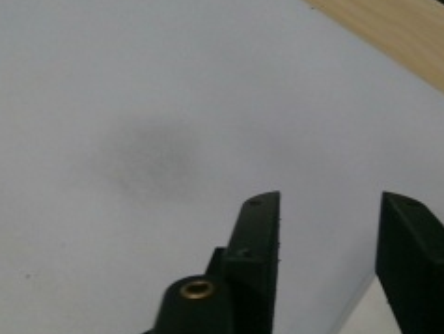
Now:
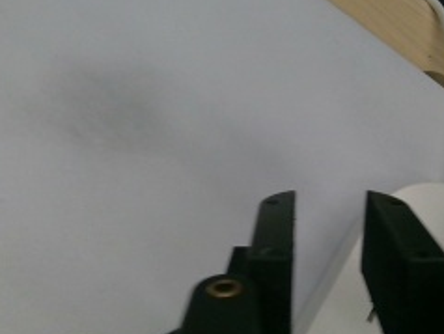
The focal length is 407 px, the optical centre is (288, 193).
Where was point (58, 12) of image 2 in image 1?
[116, 76]
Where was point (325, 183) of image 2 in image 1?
[348, 227]
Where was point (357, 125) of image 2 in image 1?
[385, 167]
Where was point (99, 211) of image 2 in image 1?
[139, 254]
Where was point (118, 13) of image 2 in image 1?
[165, 73]
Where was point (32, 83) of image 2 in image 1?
[92, 141]
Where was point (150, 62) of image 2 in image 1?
[189, 116]
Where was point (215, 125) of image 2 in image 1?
[244, 173]
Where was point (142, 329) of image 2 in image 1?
out of view
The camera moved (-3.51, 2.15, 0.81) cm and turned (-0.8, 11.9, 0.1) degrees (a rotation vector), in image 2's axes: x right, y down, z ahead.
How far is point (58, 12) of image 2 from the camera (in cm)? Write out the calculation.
Same point in image 1: (116, 76)
Lens distortion: small
With the camera's turn undone = (116, 76) rotated by (0.8, -11.9, -0.1) degrees = (4, 55)
Parallax in x = 4 - 58 = -54 px
Pixels from centre = 4 - 288 = -284 px
Depth = (focal length × move right - pixels from centre × move ahead) / parallax = (407 × (-3.51) - (-284) × 0.81) / (-54) = (-1428.57 - (-230.04)) / (-54) = -1198.53 / (-54) = 22.2 cm
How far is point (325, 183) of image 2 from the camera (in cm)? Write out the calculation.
Same point in image 1: (348, 227)
Lens distortion: small
With the camera's turn undone = (348, 227) rotated by (0.8, -11.9, -0.1) degrees = (263, 221)
Parallax in x = 263 - 325 = -62 px
Pixels from centre = 263 - 288 = -25 px
Depth = (focal length × move right - pixels from centre × move ahead) / parallax = (407 × (-3.51) - (-25) × 0.81) / (-62) = (-1428.57 - (-20.25)) / (-62) = -1408.32 / (-62) = 22.7 cm
